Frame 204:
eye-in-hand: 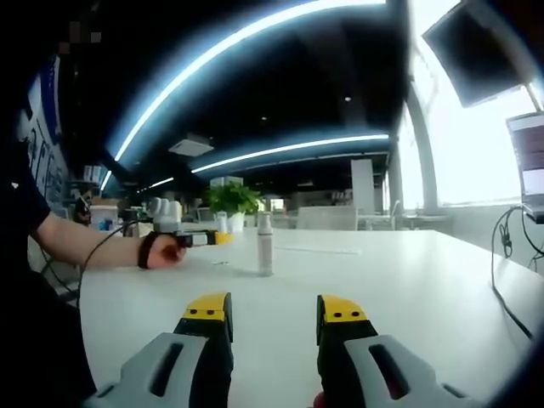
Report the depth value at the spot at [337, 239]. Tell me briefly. Around 78.3 cm.
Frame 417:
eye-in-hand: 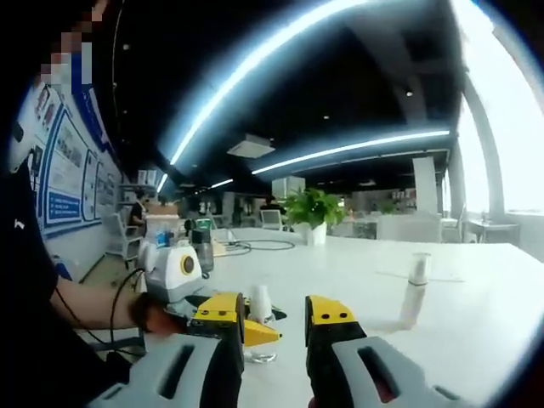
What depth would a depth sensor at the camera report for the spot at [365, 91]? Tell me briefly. Roughly 209.9 cm from the viewpoint.
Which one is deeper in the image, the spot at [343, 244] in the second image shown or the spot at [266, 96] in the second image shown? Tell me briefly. Probably the spot at [266, 96] in the second image shown.
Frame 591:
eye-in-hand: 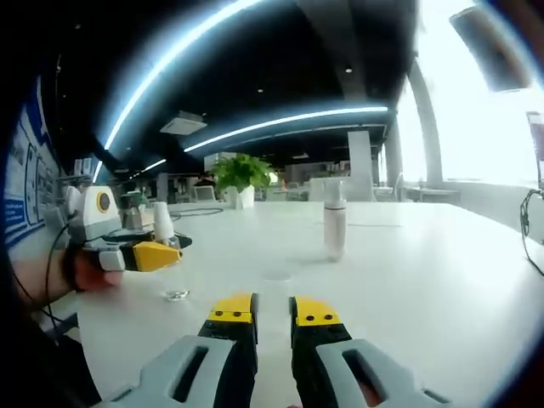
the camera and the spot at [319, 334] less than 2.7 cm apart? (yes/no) no
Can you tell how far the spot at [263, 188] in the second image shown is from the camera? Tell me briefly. Roughly 564.0 cm from the viewpoint.
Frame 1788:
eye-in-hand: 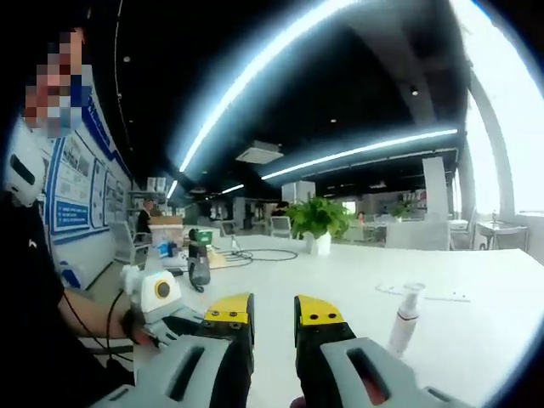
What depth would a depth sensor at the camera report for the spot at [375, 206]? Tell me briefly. 501.4 cm from the camera.
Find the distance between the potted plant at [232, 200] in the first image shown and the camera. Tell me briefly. Its depth is about 102.5 cm.
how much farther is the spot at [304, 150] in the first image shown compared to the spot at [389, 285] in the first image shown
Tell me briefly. The spot at [304, 150] in the first image shown is 428.7 cm farther back.
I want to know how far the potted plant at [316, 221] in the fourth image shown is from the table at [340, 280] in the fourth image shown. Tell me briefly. It's about 39.6 cm.
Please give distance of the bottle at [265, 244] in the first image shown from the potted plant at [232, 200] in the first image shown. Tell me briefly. It comes to 74.4 cm.
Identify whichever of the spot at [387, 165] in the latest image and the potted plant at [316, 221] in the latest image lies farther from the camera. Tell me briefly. The spot at [387, 165] in the latest image is further.
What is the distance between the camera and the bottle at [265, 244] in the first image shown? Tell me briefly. The depth is 33.4 cm.
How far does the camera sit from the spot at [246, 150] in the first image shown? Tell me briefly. Its depth is about 444.4 cm.
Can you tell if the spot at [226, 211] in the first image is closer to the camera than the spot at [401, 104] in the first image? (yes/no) yes
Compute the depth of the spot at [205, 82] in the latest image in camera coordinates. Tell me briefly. Looks like 187.6 cm.
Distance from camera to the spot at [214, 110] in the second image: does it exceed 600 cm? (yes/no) no
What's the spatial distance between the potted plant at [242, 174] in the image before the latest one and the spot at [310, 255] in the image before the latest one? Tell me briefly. The distance is about 71.1 cm.
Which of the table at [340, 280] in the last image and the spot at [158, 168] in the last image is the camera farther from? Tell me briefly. Probably the spot at [158, 168] in the last image.
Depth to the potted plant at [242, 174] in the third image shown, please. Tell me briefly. Its depth is about 91.4 cm.
